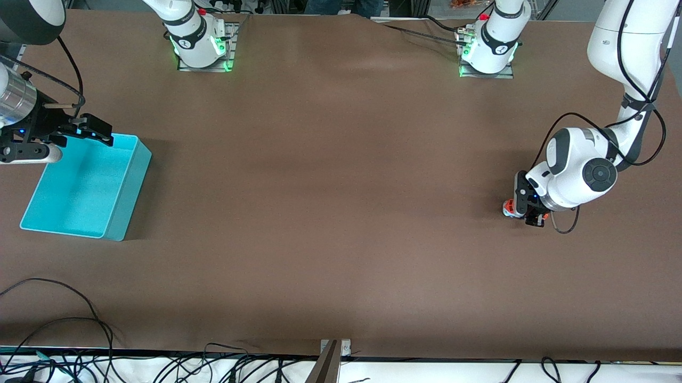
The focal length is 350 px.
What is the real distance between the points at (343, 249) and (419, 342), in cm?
33.2
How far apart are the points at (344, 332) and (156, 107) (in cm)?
97.4
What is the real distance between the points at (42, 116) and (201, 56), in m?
0.747
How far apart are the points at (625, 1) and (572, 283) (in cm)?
75.3
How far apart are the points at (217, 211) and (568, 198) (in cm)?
95.0
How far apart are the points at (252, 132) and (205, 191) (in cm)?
24.8
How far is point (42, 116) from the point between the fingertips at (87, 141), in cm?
15.3
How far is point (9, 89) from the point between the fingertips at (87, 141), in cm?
22.5
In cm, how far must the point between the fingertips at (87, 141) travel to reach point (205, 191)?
42.1
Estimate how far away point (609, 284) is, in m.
1.019
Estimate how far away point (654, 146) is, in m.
1.161
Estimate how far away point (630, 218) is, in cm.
108.1
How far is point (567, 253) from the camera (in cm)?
104.2
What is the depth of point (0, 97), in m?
0.484
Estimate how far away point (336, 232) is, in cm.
106.4
